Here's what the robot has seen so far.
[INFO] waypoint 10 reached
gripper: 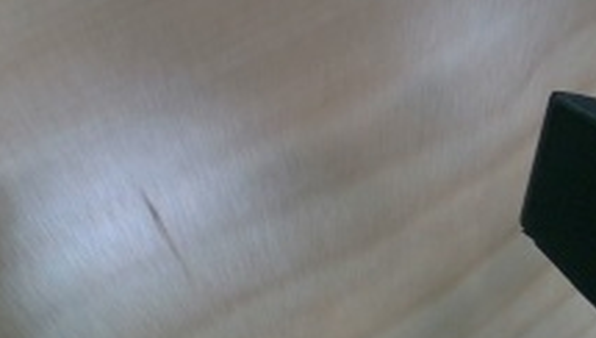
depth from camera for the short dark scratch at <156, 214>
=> 11cm
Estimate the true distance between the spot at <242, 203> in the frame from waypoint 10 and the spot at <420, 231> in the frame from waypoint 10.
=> 3cm
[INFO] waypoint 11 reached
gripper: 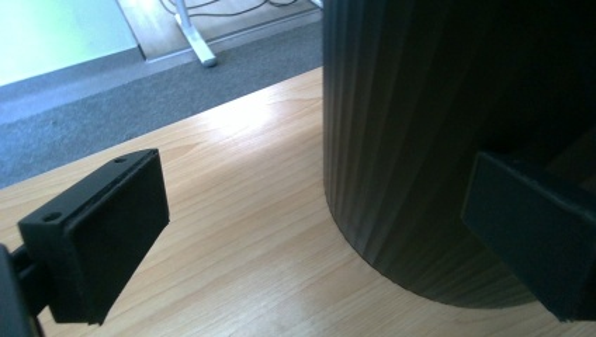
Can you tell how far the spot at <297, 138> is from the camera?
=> 29cm
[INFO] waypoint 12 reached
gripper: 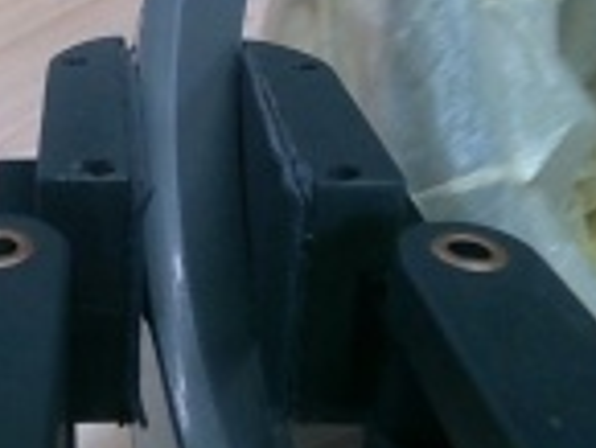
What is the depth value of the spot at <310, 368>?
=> 9cm
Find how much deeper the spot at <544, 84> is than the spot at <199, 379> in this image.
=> 6cm
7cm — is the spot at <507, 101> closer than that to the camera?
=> no
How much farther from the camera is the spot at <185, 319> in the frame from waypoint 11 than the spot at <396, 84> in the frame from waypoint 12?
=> 5cm
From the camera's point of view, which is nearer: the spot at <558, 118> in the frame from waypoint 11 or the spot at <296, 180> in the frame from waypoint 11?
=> the spot at <558, 118> in the frame from waypoint 11
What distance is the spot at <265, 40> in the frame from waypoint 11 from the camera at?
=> 155cm
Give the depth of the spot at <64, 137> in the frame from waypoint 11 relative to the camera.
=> 115cm
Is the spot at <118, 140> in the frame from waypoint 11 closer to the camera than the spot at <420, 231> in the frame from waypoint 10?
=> no
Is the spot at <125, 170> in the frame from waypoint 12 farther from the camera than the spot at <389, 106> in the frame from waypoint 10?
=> no
